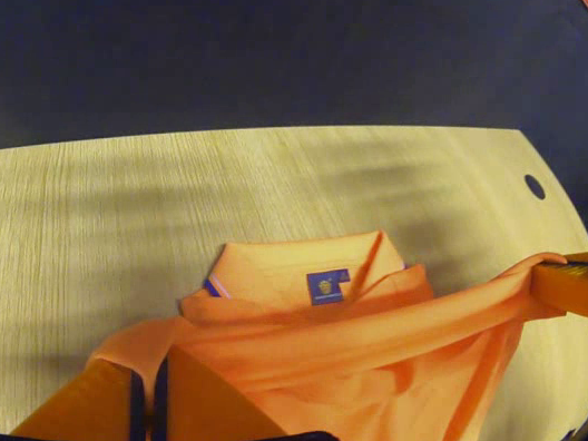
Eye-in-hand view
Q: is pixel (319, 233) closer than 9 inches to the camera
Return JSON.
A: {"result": false}
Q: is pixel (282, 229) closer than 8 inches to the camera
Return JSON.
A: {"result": false}
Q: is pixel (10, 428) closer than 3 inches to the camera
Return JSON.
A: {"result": false}
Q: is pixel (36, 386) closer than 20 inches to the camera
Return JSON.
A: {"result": true}
